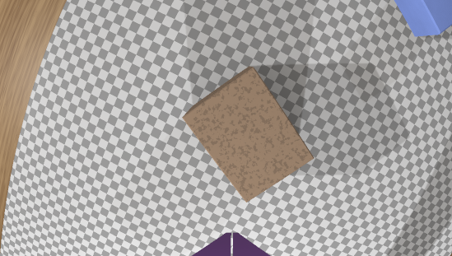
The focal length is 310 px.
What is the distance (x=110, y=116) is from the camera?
29.6 centimetres

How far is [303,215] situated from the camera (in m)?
0.31

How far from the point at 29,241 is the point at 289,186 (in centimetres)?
32.9

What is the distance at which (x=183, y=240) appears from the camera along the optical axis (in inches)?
12.67

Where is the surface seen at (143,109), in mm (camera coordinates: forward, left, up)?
(293, 79, 17)

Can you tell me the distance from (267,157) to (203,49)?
0.12 m

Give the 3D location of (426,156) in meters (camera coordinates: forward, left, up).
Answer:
(0.297, -0.220, -0.030)

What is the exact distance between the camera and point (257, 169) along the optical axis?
0.24 meters

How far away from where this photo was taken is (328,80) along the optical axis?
0.28 meters

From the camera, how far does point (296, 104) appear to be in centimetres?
28.9

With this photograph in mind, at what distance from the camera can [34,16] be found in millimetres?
879

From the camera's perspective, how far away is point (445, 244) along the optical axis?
12.63 inches

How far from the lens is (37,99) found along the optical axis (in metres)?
0.29

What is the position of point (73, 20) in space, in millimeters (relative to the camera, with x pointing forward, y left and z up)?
(276, 152, 107)
